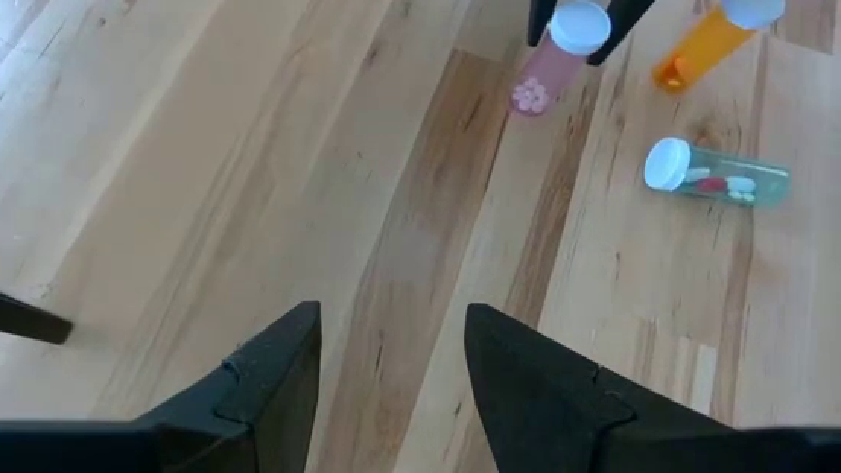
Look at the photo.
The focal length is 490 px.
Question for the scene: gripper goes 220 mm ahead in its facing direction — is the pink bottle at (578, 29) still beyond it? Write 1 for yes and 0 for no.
0

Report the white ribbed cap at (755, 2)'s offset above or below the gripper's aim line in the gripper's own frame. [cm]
8.2 up

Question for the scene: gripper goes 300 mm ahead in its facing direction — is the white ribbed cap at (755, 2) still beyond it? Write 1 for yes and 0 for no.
0

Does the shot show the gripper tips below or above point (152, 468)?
above

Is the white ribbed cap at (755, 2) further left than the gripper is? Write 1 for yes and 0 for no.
0

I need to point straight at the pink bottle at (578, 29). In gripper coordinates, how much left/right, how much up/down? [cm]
8.7 to the right; 7.0 up

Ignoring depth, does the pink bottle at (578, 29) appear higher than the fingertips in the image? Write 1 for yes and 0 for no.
1

